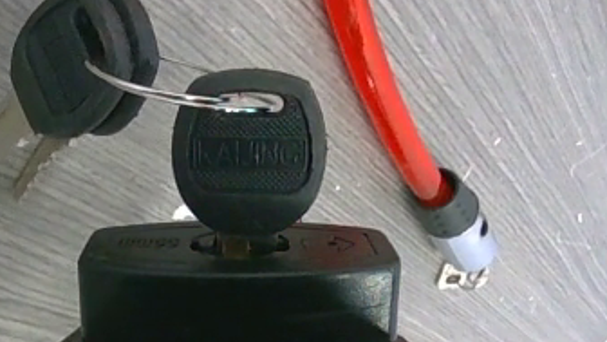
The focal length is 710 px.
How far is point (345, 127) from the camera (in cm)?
24.8
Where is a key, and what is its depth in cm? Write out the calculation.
Location: (246, 163)
Edges: (249, 69), (249, 239)
Span in pixels = 239 - 69 = 170 px
Physical span ≈ 2.9 cm
Distance from the camera = focal length * physical span / span in pixels = 710 * 2.9 / 170 = 12.1 cm
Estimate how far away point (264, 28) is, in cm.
20.3
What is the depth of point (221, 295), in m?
0.119
